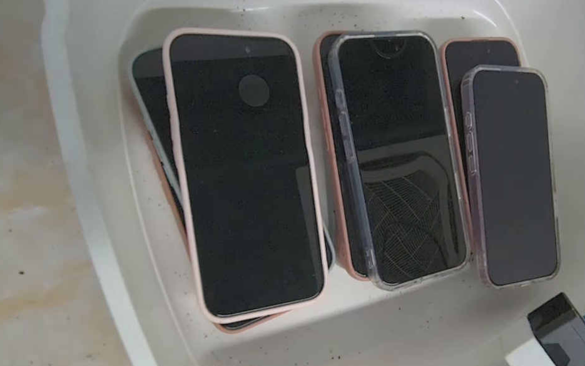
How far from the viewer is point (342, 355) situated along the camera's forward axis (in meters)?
0.273

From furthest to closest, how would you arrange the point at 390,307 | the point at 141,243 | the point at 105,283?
the point at 390,307 > the point at 141,243 > the point at 105,283

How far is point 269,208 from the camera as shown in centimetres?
25.7

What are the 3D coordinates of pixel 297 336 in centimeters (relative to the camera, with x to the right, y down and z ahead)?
(0.5, 9.6, 27.1)

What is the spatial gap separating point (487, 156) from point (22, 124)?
278 millimetres

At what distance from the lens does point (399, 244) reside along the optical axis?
0.845ft

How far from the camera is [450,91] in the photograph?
0.295 m

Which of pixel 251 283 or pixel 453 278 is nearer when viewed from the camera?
pixel 251 283

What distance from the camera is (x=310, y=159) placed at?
0.261m

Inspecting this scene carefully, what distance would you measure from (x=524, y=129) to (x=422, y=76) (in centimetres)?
9.2

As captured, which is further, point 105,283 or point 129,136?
point 129,136

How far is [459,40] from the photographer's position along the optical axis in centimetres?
30.2

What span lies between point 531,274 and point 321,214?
0.162 m

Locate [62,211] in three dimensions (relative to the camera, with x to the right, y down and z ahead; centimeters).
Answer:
(-12.1, 1.6, 24.8)

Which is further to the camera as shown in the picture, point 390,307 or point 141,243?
point 390,307

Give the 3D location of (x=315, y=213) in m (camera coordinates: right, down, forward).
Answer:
(0.016, 0.018, 0.259)

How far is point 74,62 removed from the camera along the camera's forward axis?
0.195m

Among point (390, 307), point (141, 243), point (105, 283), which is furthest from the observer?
point (390, 307)

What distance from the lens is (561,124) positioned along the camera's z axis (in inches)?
12.42

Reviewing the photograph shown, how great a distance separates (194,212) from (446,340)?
18.4 cm

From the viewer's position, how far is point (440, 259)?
262mm

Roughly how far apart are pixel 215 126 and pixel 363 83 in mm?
93

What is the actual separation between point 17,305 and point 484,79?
0.309m
